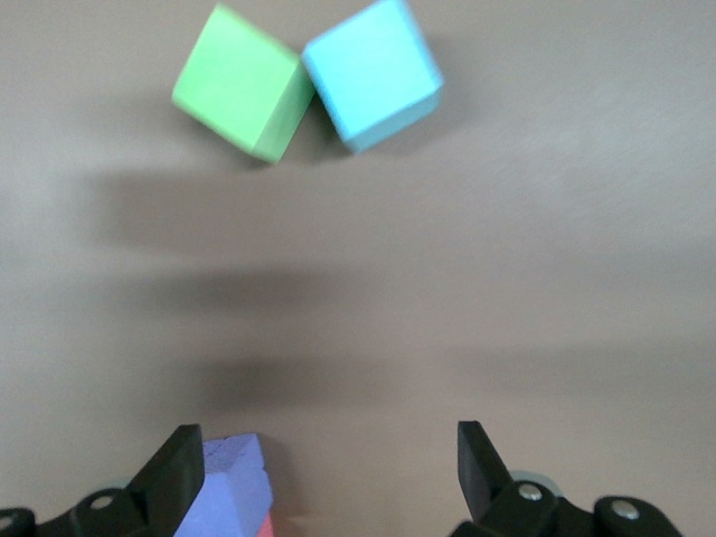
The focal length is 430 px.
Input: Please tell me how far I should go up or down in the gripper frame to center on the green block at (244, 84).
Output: Up 16 centimeters
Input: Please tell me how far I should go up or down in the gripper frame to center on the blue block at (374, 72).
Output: Up 16 centimeters
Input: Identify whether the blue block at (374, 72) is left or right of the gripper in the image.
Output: Right
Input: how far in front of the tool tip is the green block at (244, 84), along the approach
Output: 10 centimeters
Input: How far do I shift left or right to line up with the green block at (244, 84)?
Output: Left 6 centimeters
